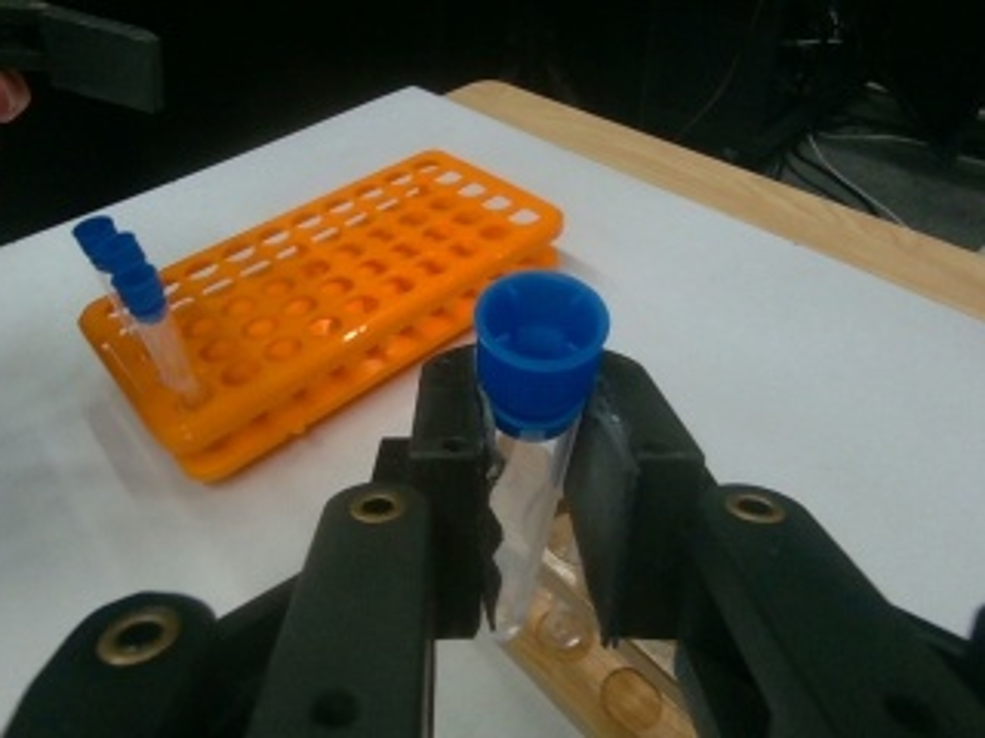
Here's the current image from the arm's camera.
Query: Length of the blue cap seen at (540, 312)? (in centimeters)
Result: 2 centimeters
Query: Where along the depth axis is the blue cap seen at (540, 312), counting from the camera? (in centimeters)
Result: 7 centimeters
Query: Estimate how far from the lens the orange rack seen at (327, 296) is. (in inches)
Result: 13 inches
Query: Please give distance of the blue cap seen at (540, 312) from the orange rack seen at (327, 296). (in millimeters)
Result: 278 millimeters
